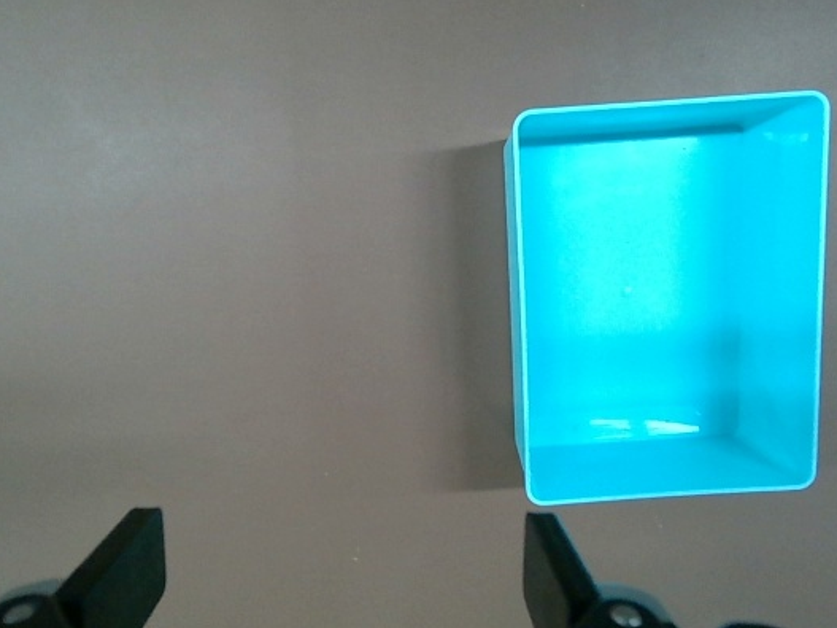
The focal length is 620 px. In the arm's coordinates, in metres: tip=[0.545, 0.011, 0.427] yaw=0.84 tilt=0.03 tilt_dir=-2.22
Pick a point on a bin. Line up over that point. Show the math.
Bin: pixel (515, 299)
Where the gripper would land: (389, 310)
Gap right in the picture ~ 0.114 m
Gap up in the picture ~ 0.014 m
Picture right, in the arm's axes = (cos(yaw), sin(yaw)) = (cos(0.84), sin(0.84)) = (0.667, 0.745)
Picture up, in the arm's axes = (-sin(yaw), cos(yaw)) = (-0.745, 0.667)
Move = gap right * picture right + gap up * picture up = 0.114 * (0.667, 0.745) + 0.014 * (-0.745, 0.667) = (0.066, 0.094) m
Target = tip + move = (0.545, 0.011) + (0.066, 0.094) = (0.611, 0.105) m
Distance to move = sqrt(0.066**2 + 0.094**2) = 0.115 m
Lined up already (within 0.02 m)? 0.115 >= 0.02, so no
